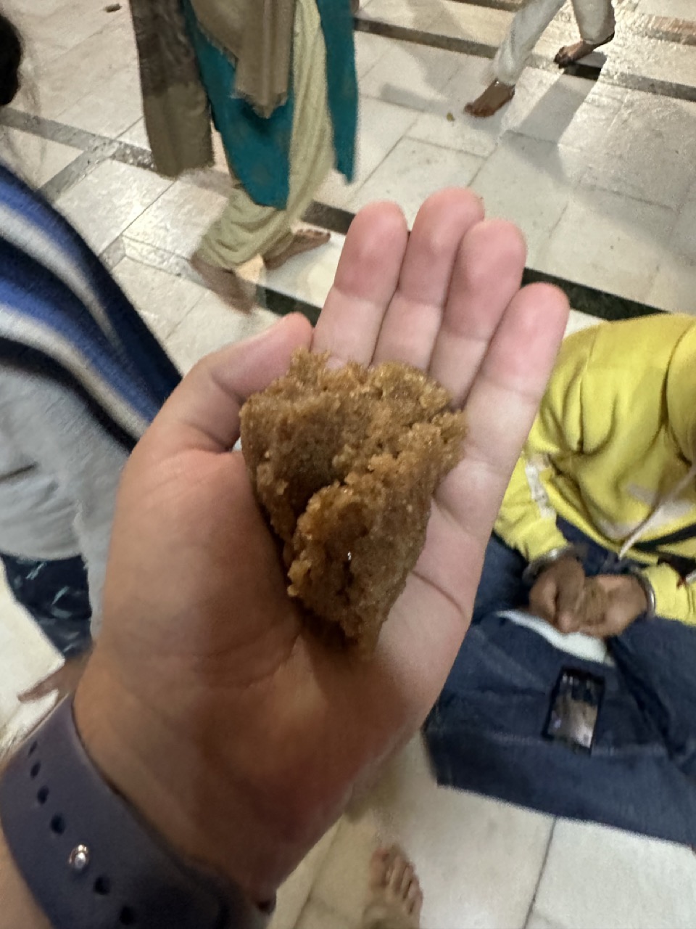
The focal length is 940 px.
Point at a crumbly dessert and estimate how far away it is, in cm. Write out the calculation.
Location: (350, 480)
Edges: (350, 363), (350, 642)
Size in pixels = 642 − 363 = 279 px
Real size ≈ 7.5 cm
Distance = focal length × real size ÷ size in pixels = 940 × 7.5 ÷ 279 = 25.3 cm
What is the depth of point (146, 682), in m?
0.26
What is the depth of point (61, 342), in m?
0.27
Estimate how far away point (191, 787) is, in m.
0.25
